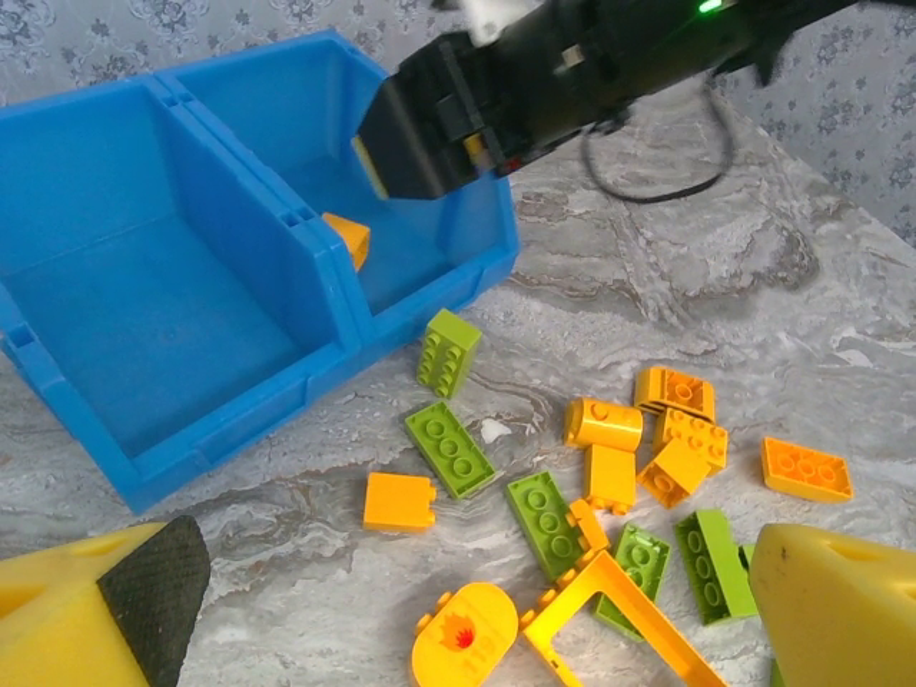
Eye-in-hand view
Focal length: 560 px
The blue tray at (x=186, y=304), compared to the lime green lego at (x=450, y=342), appears on the left side in the image.
Toward the lime green brick at (x=717, y=576), the lime green lego at (x=450, y=342) must move in the image in this vertical direction: down.
Along the image's vertical axis, the blue tray at (x=186, y=304) is displaced from the lime green brick at (x=717, y=576) in this direction: up.
Left/right direction to push the lime green brick at (x=717, y=576) to the blue tray at (x=186, y=304): left.
